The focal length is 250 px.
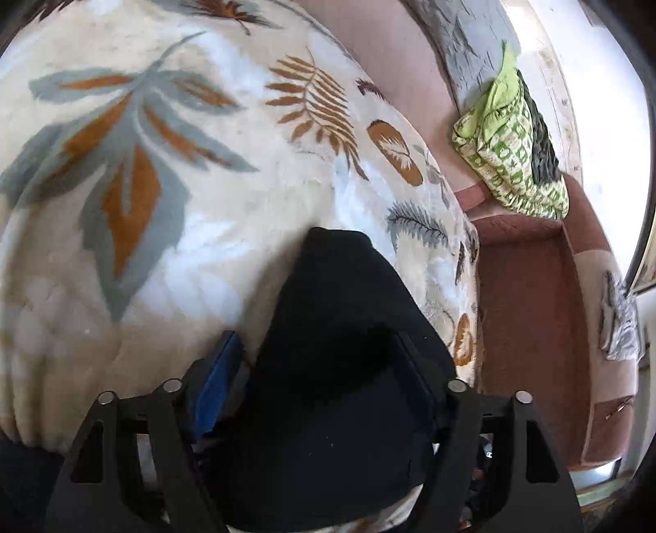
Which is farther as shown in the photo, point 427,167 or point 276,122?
point 427,167

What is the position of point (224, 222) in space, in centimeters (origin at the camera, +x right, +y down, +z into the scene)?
(-4.5, -2.3, 12.0)

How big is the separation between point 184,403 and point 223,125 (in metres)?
0.14

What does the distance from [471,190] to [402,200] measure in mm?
422

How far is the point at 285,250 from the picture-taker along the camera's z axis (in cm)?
14.4

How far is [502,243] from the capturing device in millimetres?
665

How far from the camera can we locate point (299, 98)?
18.7cm

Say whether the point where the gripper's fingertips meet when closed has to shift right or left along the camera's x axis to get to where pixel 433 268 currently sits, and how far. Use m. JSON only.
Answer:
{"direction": "right", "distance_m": 0.157}

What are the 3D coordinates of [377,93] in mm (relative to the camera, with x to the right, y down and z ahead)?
(109, -306, 357)

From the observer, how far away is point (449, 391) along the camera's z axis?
0.219 feet

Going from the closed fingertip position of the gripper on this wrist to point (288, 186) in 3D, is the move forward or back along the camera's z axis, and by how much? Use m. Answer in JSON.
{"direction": "forward", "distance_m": 0.022}

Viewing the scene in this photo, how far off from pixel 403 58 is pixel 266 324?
55.1cm

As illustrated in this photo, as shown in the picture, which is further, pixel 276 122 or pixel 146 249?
pixel 276 122

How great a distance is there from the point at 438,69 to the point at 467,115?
0.12 meters

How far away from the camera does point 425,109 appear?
434 millimetres

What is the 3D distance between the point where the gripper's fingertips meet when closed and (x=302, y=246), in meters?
0.05

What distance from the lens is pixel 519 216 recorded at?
55.8 centimetres

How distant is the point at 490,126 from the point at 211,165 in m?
0.54

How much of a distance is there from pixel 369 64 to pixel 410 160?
0.24 metres

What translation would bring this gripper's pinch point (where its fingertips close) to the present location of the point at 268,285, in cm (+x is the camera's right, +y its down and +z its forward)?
(-2.4, -2.5, 0.2)

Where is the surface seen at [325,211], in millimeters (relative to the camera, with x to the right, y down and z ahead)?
(7, -39, 174)

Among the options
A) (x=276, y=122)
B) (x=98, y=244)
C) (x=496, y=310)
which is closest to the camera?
(x=98, y=244)

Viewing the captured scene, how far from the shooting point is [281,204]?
0.15 meters

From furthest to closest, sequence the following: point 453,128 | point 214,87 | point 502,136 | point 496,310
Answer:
point 496,310, point 453,128, point 502,136, point 214,87

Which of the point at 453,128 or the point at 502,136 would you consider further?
the point at 453,128

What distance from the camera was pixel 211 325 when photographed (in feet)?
0.35

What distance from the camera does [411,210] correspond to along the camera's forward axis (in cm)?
31.6
